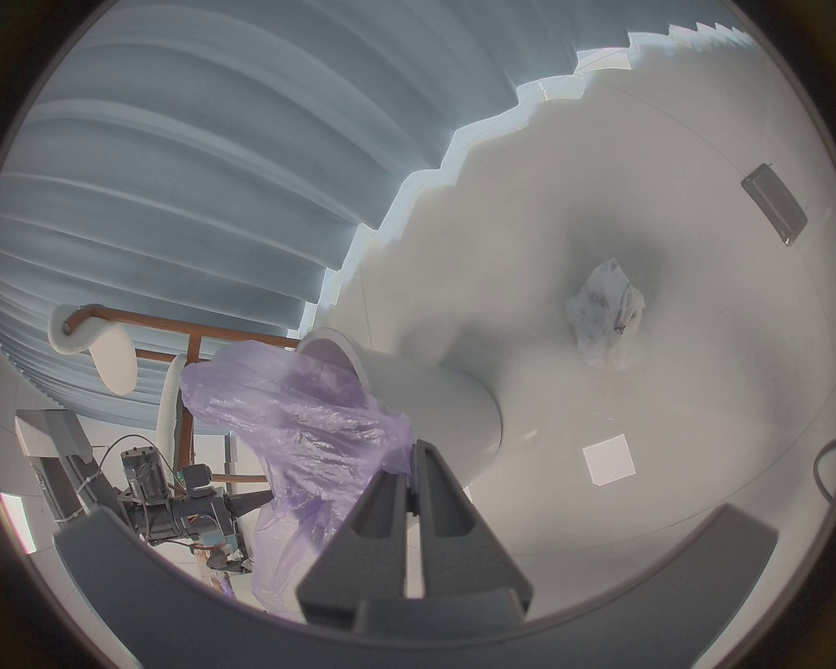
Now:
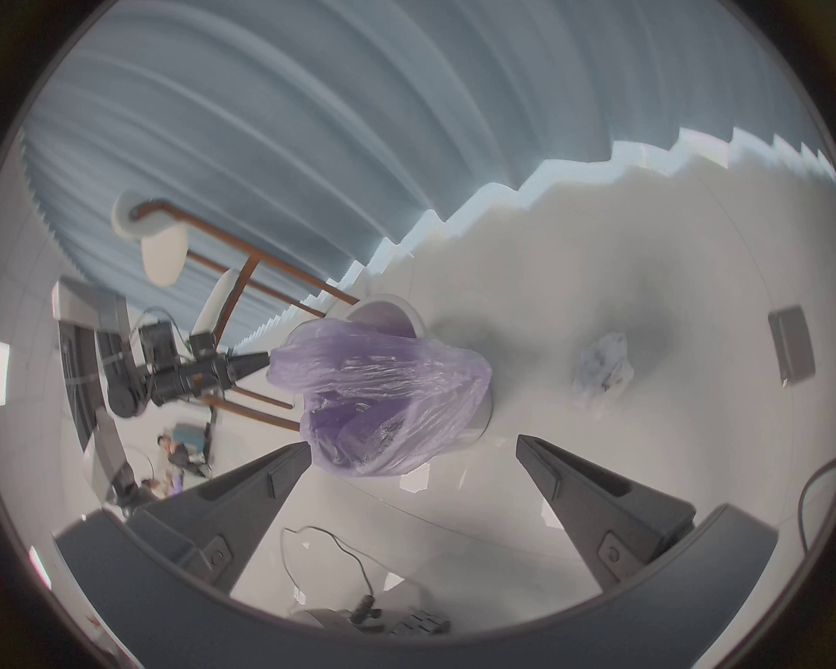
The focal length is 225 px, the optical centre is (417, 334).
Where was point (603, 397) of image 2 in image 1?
[621, 342]
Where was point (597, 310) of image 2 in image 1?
[569, 252]
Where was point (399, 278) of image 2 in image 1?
[353, 303]
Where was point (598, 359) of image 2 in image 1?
[597, 301]
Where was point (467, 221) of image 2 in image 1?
[400, 219]
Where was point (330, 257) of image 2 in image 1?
[281, 308]
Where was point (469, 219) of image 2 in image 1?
[401, 217]
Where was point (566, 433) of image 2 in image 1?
[592, 401]
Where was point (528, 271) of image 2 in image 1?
[479, 242]
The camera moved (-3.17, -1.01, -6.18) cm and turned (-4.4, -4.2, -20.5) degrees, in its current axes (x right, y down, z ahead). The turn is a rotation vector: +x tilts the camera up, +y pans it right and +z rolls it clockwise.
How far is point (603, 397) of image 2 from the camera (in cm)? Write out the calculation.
Match in image 1: (621, 342)
Lens distortion: too large to triangulate
Depth ≈ 23.2 cm
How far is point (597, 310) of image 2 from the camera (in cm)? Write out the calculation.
Match in image 1: (569, 252)
Lens distortion: too large to triangulate
Depth ≈ 30.3 cm
